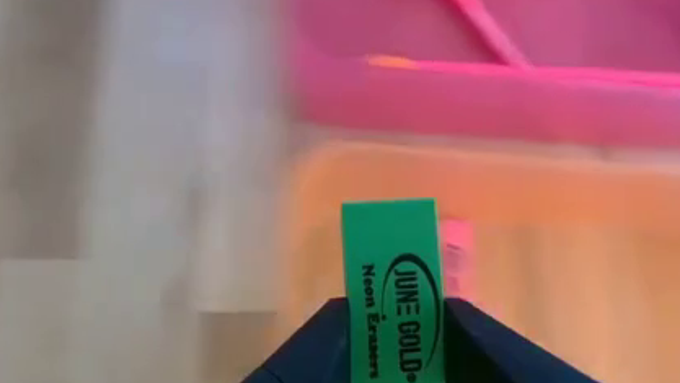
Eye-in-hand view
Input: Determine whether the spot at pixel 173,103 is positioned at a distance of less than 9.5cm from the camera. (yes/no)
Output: No.
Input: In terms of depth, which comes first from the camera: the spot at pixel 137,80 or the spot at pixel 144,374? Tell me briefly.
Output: It looks like the spot at pixel 144,374 is nearer.
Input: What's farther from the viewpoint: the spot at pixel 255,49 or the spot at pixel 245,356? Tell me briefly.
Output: The spot at pixel 255,49 is the farther one.
